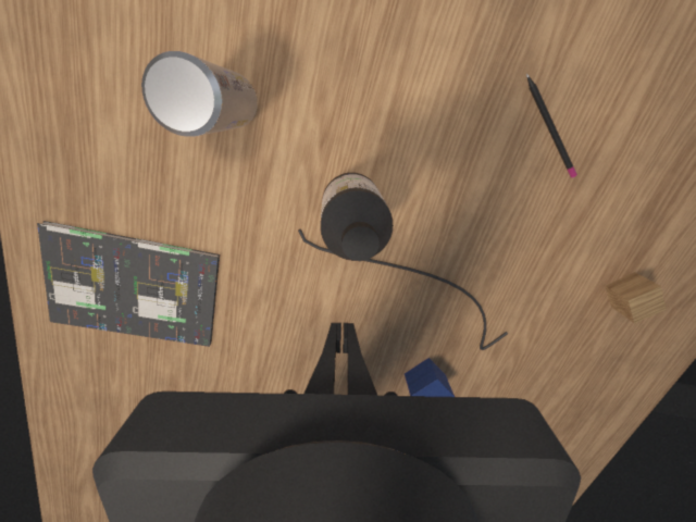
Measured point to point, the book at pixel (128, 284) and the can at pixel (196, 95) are 29.1 centimetres apart.
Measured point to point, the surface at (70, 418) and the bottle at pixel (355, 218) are 56.0 centimetres apart.
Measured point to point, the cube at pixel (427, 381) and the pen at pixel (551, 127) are 34.5 centimetres apart.
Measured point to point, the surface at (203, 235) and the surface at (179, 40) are 20.0 centimetres apart.
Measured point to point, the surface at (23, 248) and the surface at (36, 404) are 25.7 centimetres apart.
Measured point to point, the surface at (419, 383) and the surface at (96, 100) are 50.6 centimetres apart.
